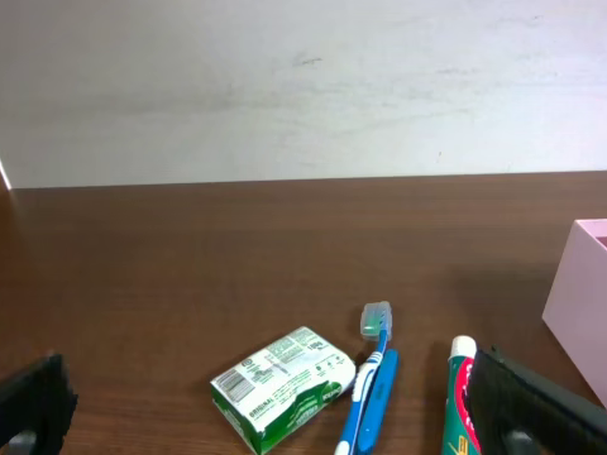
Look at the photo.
Prompt: Which edge should a side-to-side scan start from, left or right, if the toothpaste tube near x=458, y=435 is meant to come ahead of the green-and-white Dettol soap pack?
Response: right

Prompt: If tape were laid horizontally from the left edge of the picture, which would it reach using less tape, the toothpaste tube or the green-and-white Dettol soap pack?
Response: the green-and-white Dettol soap pack

